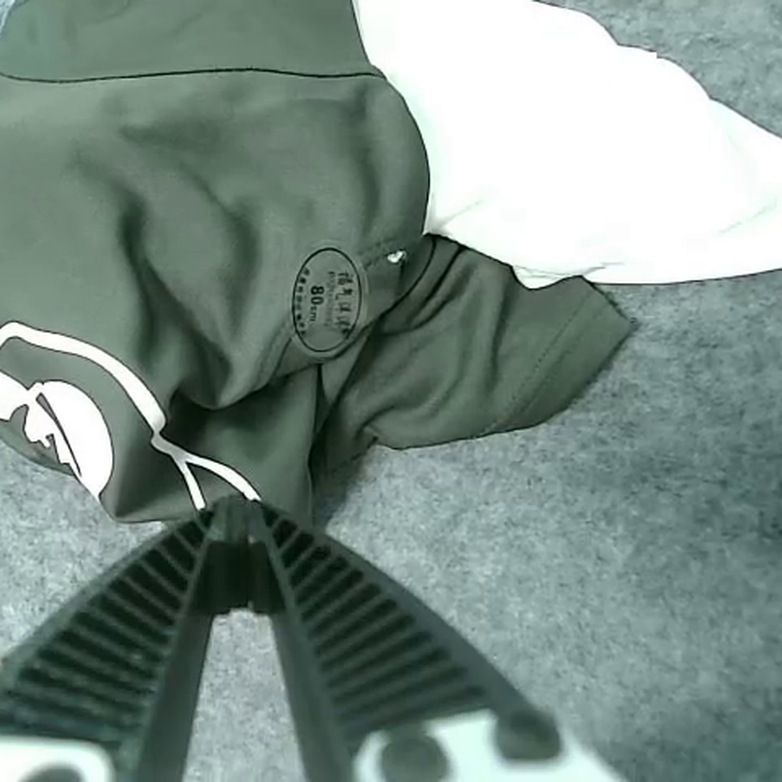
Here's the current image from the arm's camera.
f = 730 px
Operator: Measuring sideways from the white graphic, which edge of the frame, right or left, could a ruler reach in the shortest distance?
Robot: Left.
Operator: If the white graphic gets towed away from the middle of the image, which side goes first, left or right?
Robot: Left.
